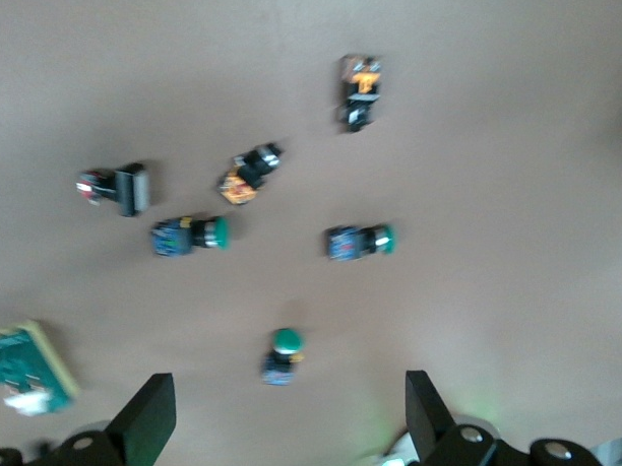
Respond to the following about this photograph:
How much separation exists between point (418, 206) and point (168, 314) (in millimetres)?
345

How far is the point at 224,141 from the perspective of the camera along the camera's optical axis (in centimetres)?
42.2

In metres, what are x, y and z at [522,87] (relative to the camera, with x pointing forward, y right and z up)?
(0.454, 0.248, 0.170)

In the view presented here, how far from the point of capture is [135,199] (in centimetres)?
40.5

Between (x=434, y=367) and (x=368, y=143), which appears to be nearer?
(x=368, y=143)

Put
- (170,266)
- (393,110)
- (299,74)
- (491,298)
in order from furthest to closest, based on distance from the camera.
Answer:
1. (491,298)
2. (170,266)
3. (393,110)
4. (299,74)

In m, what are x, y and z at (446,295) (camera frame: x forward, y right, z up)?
(0.565, 0.197, -0.091)

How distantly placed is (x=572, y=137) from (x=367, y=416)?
1.681 ft

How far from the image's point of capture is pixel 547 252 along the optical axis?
0.56m

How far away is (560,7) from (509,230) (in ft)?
0.88

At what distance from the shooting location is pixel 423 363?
615 mm

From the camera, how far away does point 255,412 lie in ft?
1.96

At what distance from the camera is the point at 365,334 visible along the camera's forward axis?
57.0 centimetres

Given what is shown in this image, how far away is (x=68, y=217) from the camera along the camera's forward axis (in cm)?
42.8

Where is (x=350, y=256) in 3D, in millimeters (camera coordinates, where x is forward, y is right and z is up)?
(475, 47, -28)

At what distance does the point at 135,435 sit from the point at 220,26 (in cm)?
36.8

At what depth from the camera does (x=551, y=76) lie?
17.89 inches

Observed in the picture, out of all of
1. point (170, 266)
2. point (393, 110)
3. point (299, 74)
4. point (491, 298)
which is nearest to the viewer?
point (299, 74)

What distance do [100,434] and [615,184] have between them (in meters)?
0.66

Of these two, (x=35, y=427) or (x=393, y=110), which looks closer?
(x=393, y=110)

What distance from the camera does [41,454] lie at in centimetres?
55.9

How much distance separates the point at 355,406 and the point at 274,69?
1.684 feet

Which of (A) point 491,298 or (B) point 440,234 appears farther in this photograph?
(A) point 491,298
